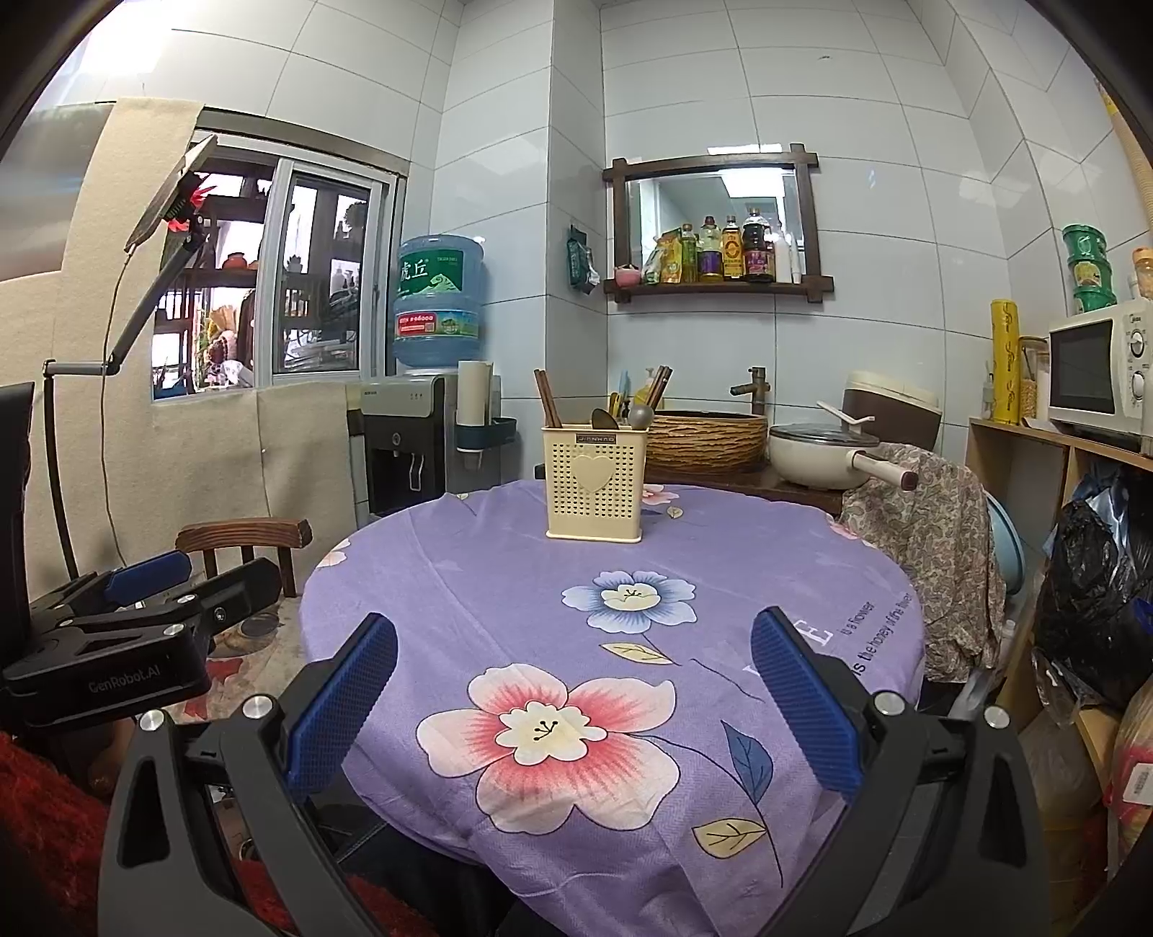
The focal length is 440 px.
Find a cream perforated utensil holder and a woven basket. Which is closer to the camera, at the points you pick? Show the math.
Cream perforated utensil holder: at (594, 470), depth ≈ 58.6 cm
Woven basket: at (686, 440), depth ≈ 102.7 cm
Comparison: 58.6 < 102.7
Closer: cream perforated utensil holder
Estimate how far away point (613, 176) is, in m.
1.334
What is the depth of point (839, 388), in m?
1.180
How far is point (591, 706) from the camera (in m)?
0.271
